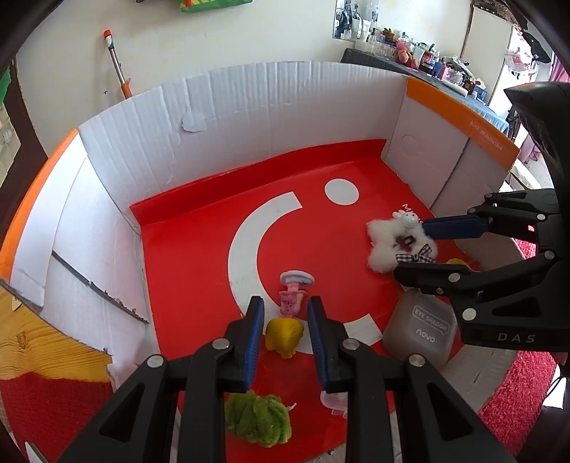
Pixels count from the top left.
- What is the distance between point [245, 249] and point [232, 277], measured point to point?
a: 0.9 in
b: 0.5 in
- a
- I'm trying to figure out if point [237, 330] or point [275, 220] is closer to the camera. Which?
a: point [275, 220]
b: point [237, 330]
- b
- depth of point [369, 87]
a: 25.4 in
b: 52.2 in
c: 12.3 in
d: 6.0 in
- d
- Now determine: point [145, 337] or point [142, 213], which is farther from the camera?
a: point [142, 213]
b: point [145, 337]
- a
